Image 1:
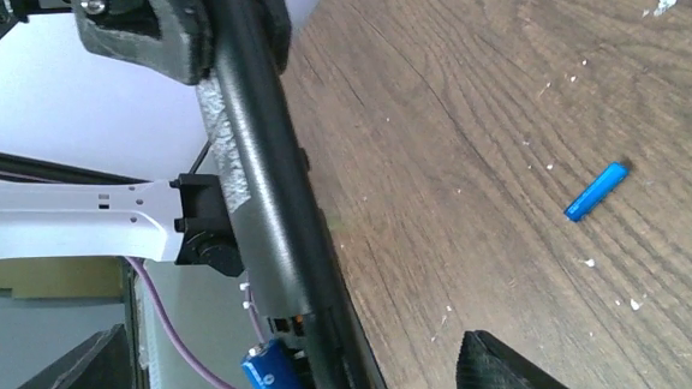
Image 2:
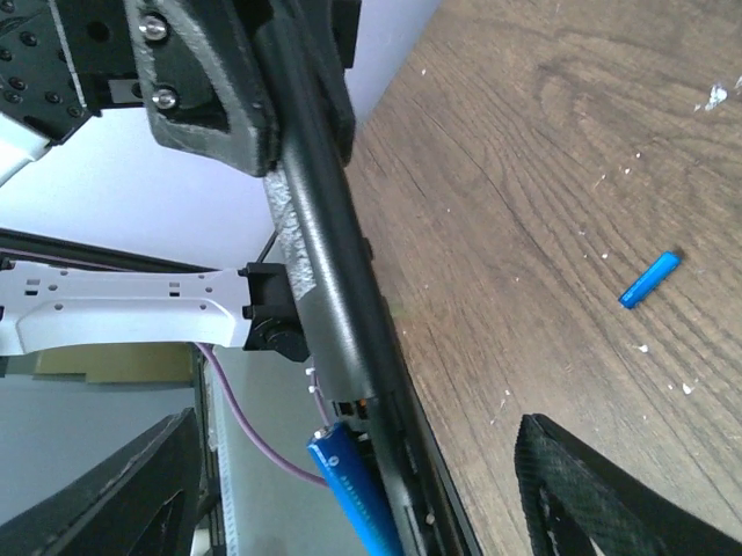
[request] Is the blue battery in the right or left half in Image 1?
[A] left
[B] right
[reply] B
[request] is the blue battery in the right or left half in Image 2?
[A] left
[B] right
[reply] B
